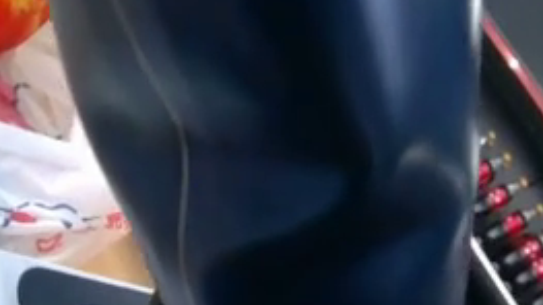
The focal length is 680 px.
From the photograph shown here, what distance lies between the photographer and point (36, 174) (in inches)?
9.45

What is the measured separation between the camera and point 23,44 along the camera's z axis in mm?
362

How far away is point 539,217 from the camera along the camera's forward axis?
2.030 metres

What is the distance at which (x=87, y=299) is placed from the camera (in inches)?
6.16

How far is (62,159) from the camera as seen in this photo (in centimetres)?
24.7

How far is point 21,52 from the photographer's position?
0.362 metres
